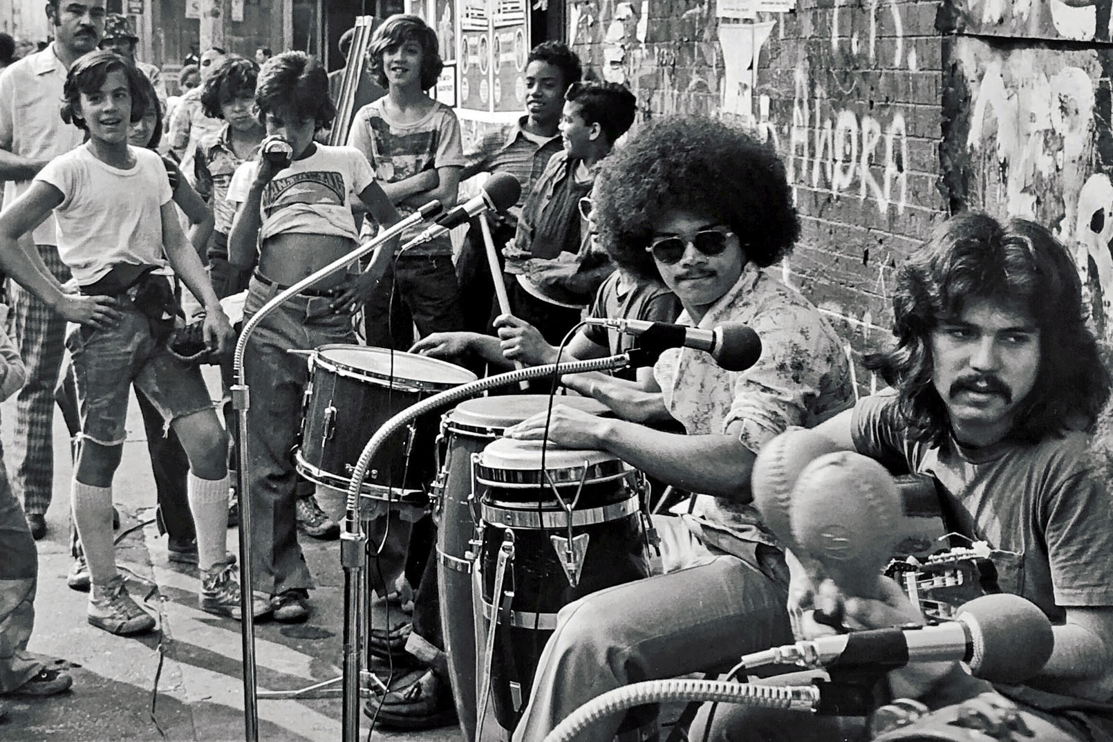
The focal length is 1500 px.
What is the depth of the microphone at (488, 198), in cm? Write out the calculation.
Edge pixels: (402, 252), (506, 173)
Physical span across the view: about 33.8 cm
Span in pixels = sqrt((506 - 402)^2 + (252 - 173)^2) = 131 px
Depth = focal length * physical span / span in pixels = 1500 * 33.8 / 131 = 387.0 cm
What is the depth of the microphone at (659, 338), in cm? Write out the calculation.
Edge pixels: (584, 324), (755, 331)
Physical span across the view: about 31.8 cm
Span in pixels = sqrt((755 - 584)^2 + (331 - 324)^2) = 171 px
Depth = focal length * physical span / span in pixels = 1500 * 31.8 / 171 = 278.9 cm
